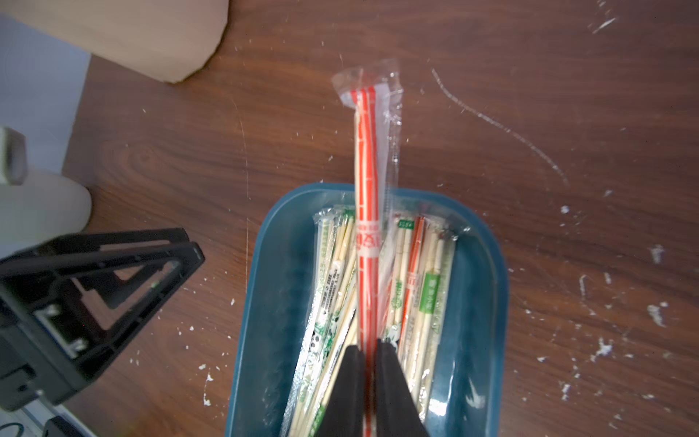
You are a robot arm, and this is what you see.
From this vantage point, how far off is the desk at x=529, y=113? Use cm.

20.7 cm

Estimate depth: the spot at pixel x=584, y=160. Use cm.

19.0 cm

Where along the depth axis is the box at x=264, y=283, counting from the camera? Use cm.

18.8 cm

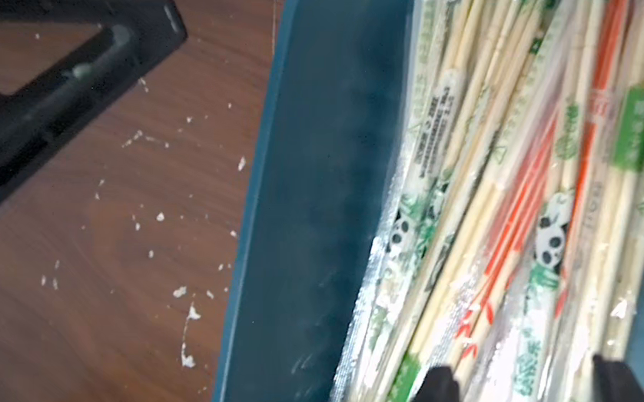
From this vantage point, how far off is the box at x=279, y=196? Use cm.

21.6 cm

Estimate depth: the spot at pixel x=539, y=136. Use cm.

19.4 cm

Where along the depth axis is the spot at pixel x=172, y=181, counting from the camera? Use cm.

34.0 cm

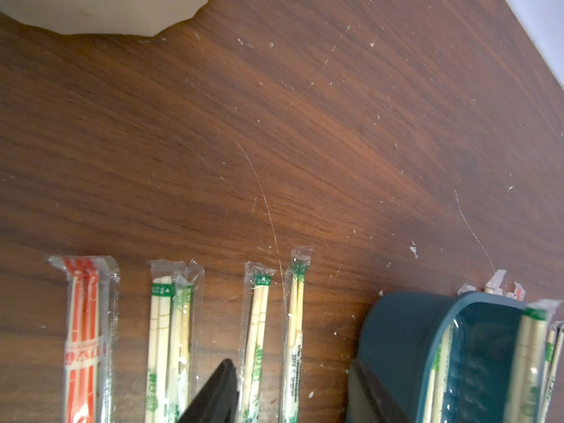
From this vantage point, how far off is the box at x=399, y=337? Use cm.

14.4 cm

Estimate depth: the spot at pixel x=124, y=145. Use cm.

12.5 cm

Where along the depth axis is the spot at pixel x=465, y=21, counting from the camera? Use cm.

26.4 cm

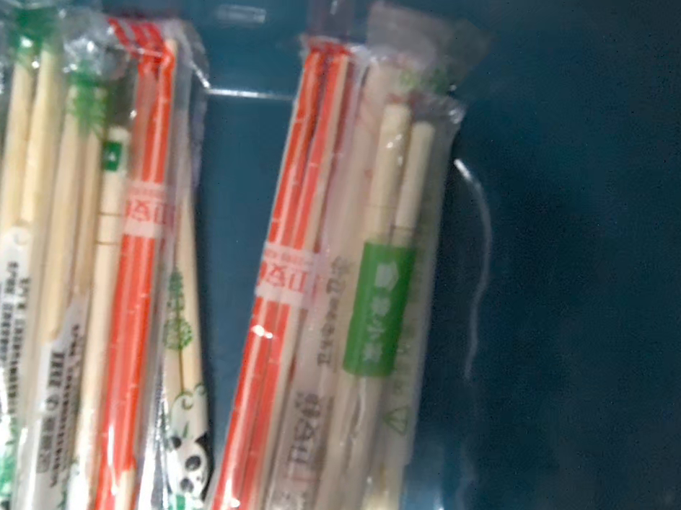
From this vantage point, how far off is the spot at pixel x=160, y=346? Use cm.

11.8 cm

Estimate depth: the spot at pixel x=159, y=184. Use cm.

11.1 cm

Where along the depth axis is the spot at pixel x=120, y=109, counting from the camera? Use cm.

10.7 cm

